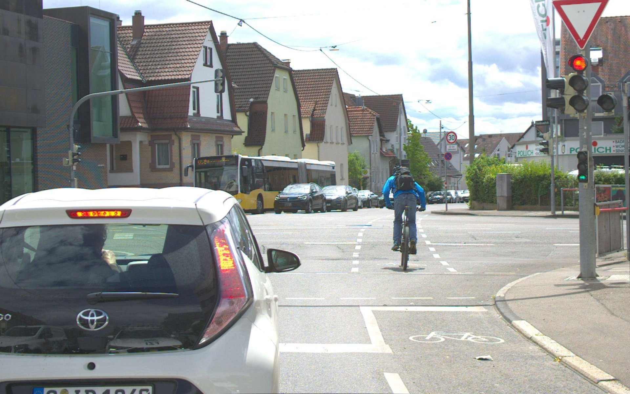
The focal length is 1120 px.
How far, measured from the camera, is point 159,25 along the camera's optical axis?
218ft

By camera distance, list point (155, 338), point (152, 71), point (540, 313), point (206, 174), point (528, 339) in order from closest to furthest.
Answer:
point (155, 338)
point (528, 339)
point (540, 313)
point (206, 174)
point (152, 71)

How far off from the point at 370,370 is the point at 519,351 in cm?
184

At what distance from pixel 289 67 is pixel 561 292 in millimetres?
64630

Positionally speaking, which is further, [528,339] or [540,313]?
[540,313]

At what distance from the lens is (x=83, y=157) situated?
47.4 m

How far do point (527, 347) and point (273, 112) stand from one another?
215ft

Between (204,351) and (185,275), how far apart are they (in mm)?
366

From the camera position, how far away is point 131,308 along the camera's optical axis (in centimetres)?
483

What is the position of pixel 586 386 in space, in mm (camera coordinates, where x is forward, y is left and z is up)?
(8552, -2079, -1459)

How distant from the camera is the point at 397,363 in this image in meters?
9.43

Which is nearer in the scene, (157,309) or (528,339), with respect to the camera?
(157,309)

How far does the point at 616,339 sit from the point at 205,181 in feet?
148

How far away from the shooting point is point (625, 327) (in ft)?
36.2

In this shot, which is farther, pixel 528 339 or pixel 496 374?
pixel 528 339

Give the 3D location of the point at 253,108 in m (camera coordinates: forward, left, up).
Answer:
(75.10, 3.97, 5.58)

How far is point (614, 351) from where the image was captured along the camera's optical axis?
978cm

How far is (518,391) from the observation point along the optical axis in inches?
329

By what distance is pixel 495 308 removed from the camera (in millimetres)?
13634

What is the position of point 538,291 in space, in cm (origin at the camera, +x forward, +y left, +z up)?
(1483, -297, -129)

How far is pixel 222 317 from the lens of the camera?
4866mm

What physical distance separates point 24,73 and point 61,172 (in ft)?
18.3

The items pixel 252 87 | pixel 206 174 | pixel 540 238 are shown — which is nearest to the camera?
pixel 540 238
